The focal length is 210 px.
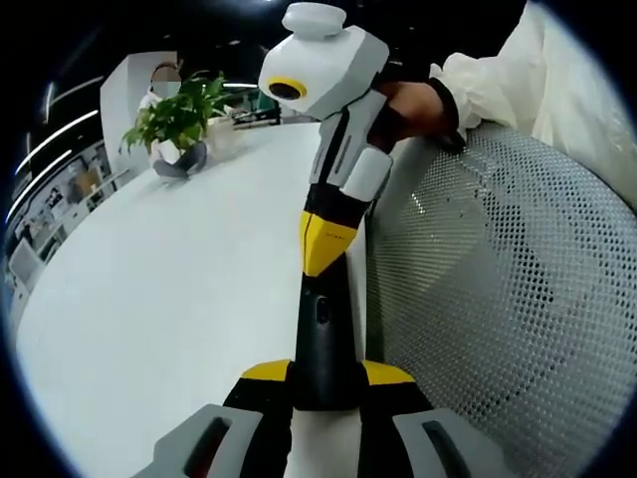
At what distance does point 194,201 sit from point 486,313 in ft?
1.414

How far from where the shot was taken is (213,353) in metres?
0.126

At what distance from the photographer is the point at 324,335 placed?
0.119m

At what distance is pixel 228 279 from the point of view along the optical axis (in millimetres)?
182

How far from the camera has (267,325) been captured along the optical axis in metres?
0.148

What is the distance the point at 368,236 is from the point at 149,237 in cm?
33.2

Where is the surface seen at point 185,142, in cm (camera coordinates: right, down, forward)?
(-42.2, -33.2, 44.1)

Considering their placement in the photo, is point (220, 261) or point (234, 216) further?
point (234, 216)

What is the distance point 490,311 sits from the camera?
0.090m

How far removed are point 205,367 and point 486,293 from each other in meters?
0.191

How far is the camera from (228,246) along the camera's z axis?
21.9 cm

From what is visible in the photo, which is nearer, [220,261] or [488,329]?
[488,329]

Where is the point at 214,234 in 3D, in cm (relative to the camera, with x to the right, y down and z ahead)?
(-14.6, -2.8, 23.8)

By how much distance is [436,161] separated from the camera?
0.536ft

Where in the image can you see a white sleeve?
(537, 80)

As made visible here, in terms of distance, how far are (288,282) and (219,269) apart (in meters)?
0.076

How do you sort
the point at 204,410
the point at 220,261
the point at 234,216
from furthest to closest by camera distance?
1. the point at 234,216
2. the point at 220,261
3. the point at 204,410

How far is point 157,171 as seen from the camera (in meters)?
0.372
